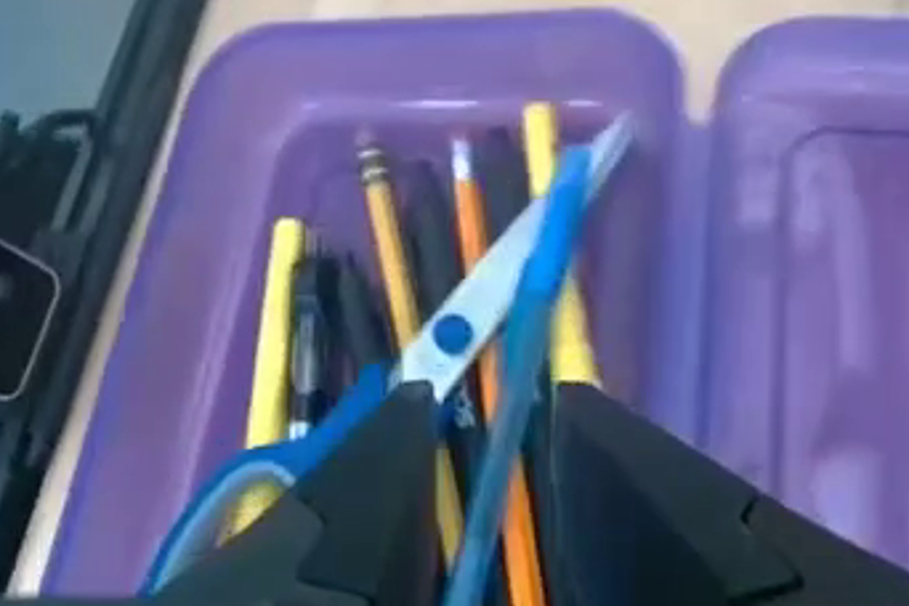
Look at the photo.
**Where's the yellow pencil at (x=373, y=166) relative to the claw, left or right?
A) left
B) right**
A

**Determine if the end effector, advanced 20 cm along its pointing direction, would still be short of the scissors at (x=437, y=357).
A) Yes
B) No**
B

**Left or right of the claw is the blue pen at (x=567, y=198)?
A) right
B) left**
A

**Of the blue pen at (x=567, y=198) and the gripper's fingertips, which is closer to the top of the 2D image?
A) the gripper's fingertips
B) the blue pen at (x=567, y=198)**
B

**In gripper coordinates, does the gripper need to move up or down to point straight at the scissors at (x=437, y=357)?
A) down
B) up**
A

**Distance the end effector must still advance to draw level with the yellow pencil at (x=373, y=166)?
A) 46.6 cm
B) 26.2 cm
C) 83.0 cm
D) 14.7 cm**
D

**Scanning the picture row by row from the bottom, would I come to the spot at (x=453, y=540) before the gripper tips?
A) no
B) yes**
B

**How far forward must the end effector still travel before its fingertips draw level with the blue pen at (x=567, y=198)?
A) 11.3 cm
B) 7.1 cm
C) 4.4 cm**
A

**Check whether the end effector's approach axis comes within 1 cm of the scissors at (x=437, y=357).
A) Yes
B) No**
B

